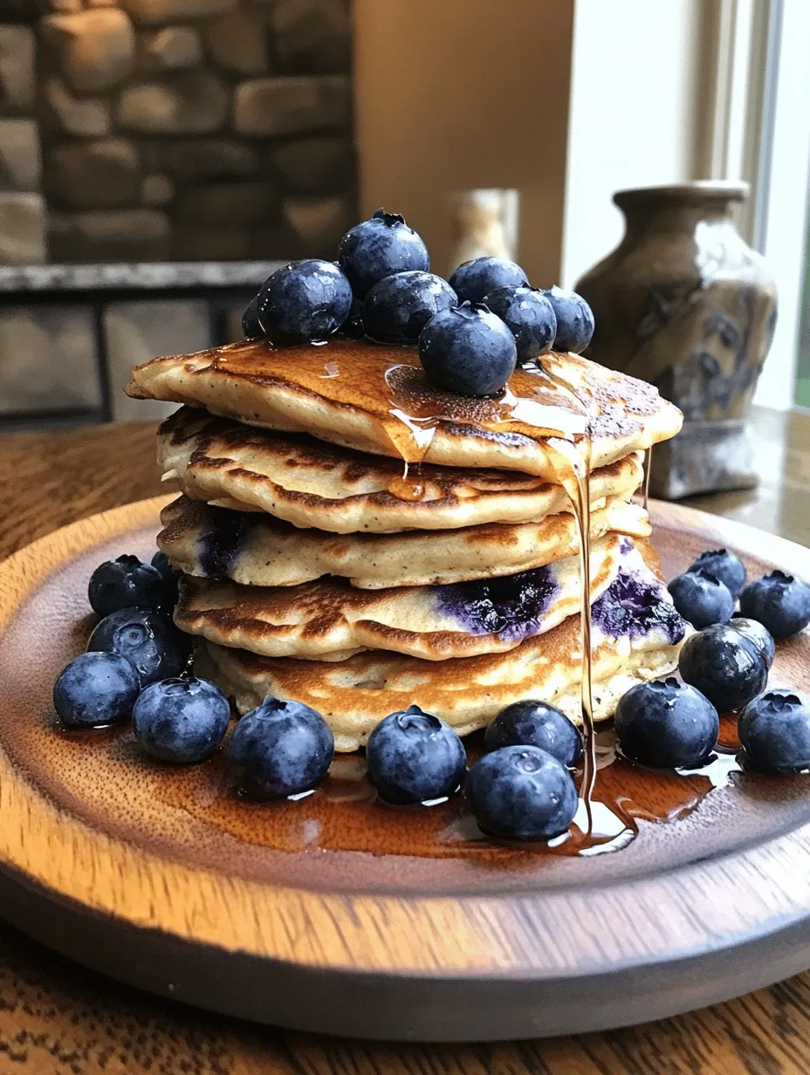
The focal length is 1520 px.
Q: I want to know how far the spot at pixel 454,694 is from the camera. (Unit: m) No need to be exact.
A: The spot at pixel 454,694 sits about 0.27 m away.
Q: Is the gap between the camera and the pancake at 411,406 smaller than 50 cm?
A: Yes
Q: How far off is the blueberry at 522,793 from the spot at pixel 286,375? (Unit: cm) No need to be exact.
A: About 9 cm apart.
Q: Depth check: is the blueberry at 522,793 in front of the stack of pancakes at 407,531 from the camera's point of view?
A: Yes
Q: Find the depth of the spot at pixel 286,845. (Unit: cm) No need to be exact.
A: Estimated at 24 cm.
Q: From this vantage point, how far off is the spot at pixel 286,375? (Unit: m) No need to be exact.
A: 0.28 m or so.
